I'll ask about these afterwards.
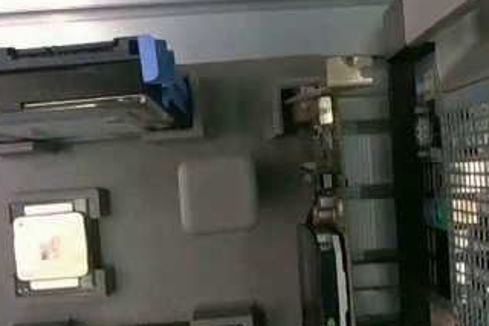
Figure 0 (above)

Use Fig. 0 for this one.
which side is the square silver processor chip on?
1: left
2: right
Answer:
1: left
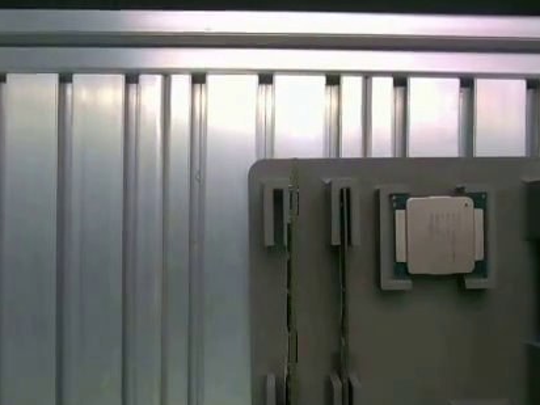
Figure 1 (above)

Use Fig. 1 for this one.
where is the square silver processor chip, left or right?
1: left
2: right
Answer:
2: right
